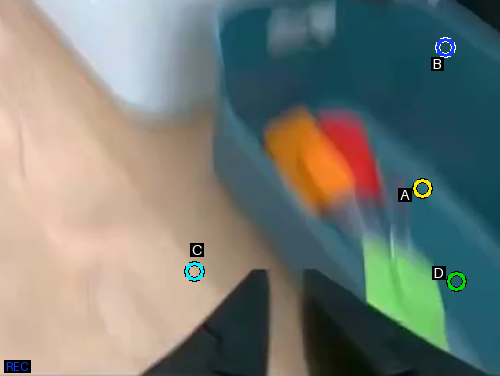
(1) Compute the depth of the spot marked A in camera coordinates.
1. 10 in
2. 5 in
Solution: 1. 10 in
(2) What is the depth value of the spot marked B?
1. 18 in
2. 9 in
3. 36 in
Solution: 2. 9 in
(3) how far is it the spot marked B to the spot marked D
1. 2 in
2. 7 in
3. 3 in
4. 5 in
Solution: 4. 5 in
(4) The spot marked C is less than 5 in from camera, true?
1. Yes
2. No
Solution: 2. No
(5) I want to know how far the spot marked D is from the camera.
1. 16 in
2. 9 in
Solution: 2. 9 in
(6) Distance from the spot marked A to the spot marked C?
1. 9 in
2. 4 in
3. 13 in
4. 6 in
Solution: 4. 6 in
